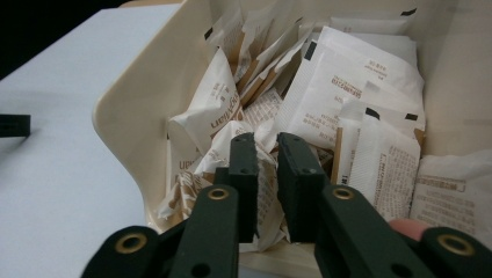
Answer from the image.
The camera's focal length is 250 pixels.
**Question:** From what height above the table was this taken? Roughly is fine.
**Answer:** It's 161 mm up.

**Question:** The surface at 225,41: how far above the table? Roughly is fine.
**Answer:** Its height is 85 mm.

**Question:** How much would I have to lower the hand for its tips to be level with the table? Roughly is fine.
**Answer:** The tips are 72 mm up.

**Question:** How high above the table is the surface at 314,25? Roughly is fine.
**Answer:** It's 82 mm up.

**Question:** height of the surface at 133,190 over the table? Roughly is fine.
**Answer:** Its height is 0 mm.

